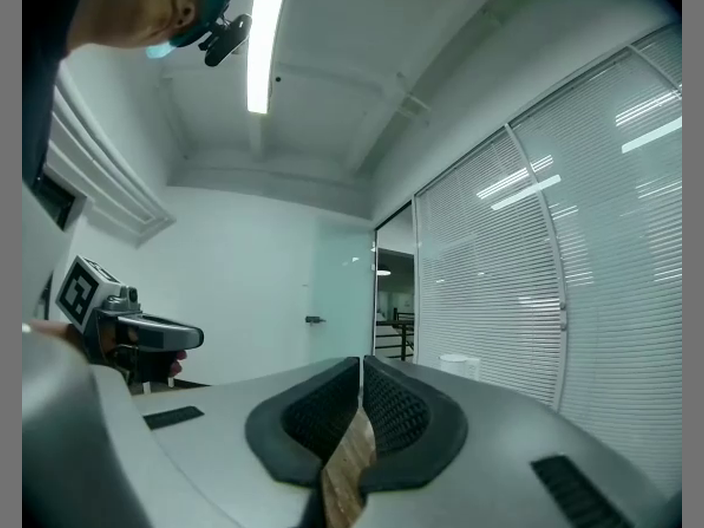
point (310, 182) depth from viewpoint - 2.6 metres
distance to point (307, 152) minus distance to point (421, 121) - 0.9 metres
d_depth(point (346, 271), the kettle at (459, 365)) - 1.7 metres
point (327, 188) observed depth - 2.7 metres
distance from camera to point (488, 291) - 1.0 metres
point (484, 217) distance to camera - 1.0 metres
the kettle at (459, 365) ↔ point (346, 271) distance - 1.8 metres
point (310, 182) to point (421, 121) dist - 1.8 metres
